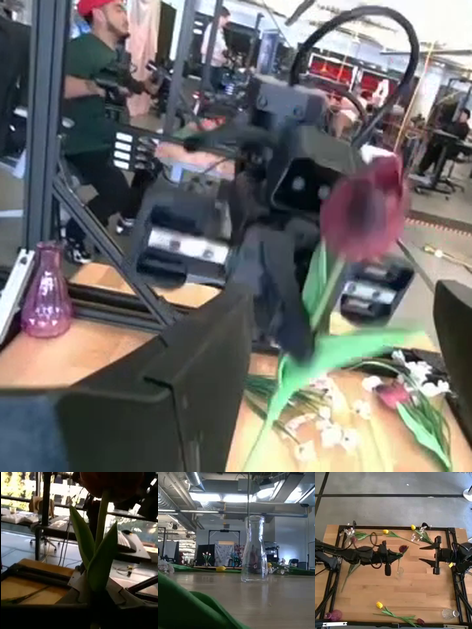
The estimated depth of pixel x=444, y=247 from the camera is 4.051m.
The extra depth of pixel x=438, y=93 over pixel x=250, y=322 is 4.753m.
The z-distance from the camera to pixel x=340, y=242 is 0.170m.
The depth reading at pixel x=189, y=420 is 0.064m.
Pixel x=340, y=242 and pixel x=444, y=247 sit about 4.396m from each other.
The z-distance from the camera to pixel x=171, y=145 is 2.012m.
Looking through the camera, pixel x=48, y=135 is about 0.637m away.
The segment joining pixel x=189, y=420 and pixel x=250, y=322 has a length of 0.045m.
